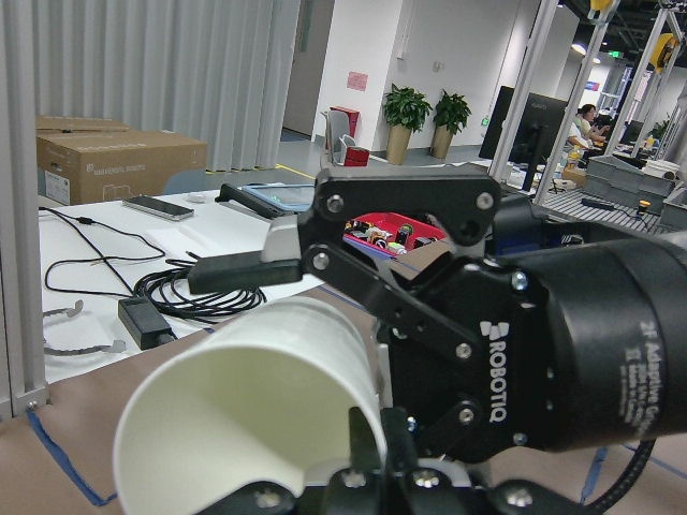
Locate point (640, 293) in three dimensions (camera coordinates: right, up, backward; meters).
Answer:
(0.096, -0.011, -0.162)

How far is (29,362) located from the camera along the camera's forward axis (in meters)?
0.45

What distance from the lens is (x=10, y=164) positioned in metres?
0.38

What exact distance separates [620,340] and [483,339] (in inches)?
1.65

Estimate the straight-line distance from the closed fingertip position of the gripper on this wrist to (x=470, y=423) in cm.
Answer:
3.4

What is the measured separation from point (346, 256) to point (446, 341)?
44 millimetres

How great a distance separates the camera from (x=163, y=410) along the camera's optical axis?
155mm

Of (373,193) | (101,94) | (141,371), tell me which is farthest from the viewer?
(101,94)

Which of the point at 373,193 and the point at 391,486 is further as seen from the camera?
the point at 373,193

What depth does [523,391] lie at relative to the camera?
0.18 meters

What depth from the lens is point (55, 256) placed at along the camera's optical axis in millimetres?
929

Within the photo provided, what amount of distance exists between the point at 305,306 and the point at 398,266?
2.742 ft

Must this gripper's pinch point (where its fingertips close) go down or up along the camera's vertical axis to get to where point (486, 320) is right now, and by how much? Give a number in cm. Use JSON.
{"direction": "up", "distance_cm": 3.7}

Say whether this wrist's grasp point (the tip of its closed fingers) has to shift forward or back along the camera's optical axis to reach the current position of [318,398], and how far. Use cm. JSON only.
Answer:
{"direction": "forward", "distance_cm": 4.9}

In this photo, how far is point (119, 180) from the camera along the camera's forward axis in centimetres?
277.5

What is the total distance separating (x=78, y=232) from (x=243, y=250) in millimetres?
340

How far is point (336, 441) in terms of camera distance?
191 mm

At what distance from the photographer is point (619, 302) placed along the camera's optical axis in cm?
16.0

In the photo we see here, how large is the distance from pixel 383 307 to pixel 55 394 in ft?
1.54

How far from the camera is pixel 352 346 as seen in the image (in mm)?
176

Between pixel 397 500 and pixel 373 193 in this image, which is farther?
pixel 373 193

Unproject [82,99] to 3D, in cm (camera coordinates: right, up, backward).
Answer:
(-176.5, 107.3, -332.2)

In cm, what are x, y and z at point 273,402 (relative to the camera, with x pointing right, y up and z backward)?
(-3.0, -6.0, -20.7)

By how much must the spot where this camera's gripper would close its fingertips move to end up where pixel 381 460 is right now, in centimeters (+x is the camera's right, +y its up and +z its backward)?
(-0.4, 0.7, 3.5)

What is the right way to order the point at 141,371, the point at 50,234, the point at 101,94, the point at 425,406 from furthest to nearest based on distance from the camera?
1. the point at 101,94
2. the point at 50,234
3. the point at 141,371
4. the point at 425,406

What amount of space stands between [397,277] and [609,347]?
74 millimetres

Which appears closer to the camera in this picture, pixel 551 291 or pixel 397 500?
pixel 397 500
